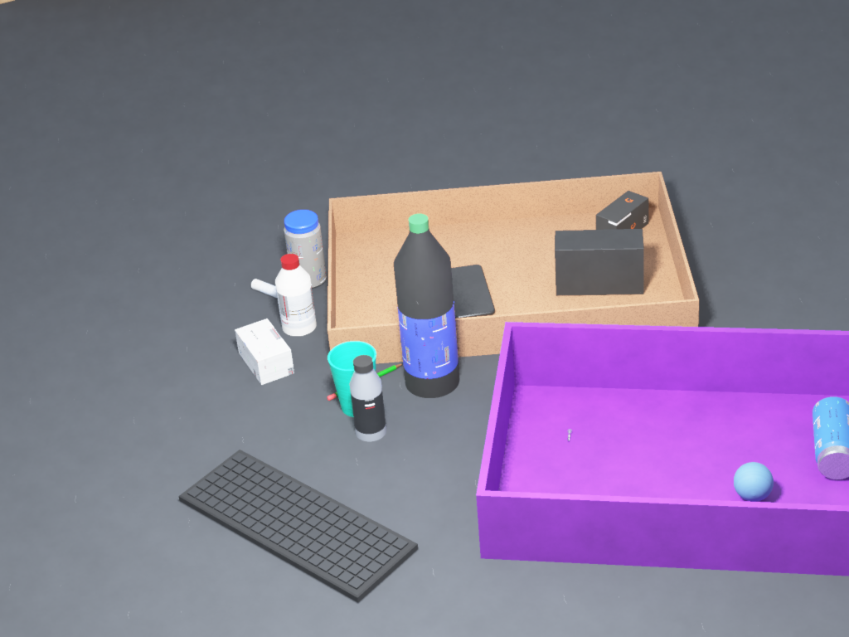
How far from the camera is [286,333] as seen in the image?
2864mm

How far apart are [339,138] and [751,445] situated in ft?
3.930

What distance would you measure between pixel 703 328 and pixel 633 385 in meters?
0.153

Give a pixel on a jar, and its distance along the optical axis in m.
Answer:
(306, 244), 2.905 m

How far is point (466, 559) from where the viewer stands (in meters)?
2.400

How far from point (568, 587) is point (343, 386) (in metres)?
0.509

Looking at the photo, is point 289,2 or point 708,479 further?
point 289,2

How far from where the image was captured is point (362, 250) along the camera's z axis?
9.998 ft

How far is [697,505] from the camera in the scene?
2.284 m

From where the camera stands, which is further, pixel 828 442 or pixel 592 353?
pixel 592 353

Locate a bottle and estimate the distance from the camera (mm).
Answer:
(426, 313), 2598 mm

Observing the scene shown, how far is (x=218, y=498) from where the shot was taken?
8.257 feet

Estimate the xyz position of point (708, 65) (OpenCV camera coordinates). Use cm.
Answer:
(58.8, -52.3, 351.4)

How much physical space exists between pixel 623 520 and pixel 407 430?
45.0 cm

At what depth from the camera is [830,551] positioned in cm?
229.9

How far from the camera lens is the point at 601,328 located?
8.578ft

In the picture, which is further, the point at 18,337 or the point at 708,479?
the point at 18,337

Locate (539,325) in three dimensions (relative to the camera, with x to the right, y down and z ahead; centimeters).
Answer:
(17.8, 1.1, 263.2)

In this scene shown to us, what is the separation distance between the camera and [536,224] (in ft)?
10.088
